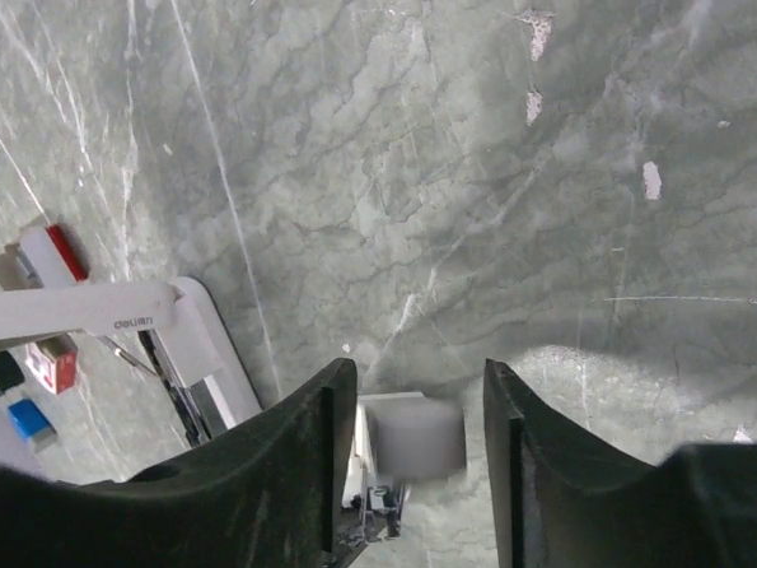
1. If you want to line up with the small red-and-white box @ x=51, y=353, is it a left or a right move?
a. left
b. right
a
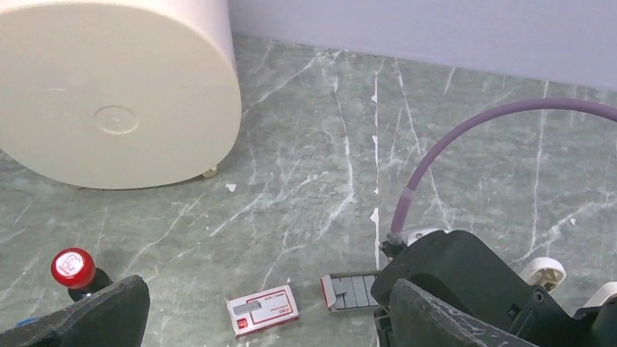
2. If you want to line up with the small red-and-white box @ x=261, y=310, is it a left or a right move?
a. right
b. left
b
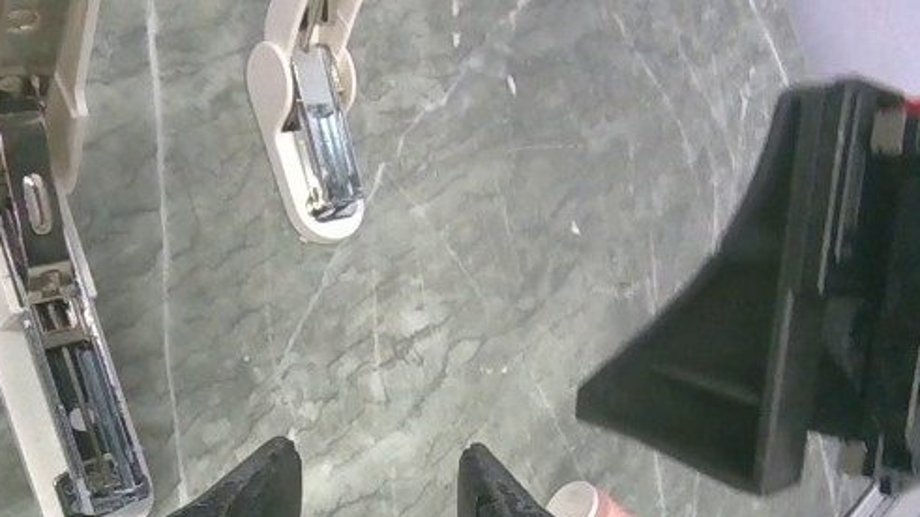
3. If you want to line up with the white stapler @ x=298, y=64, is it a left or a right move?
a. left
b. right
a
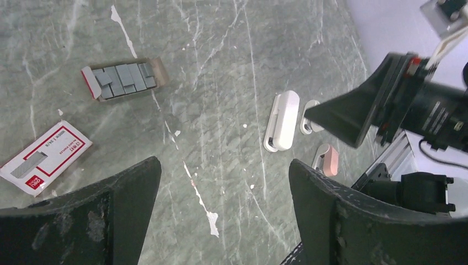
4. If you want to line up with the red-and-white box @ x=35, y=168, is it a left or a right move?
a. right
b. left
b
